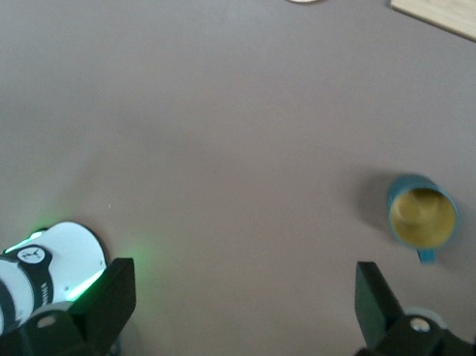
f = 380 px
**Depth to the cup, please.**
Roughly 20.6 in.

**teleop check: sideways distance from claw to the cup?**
Right: 8.8 in.

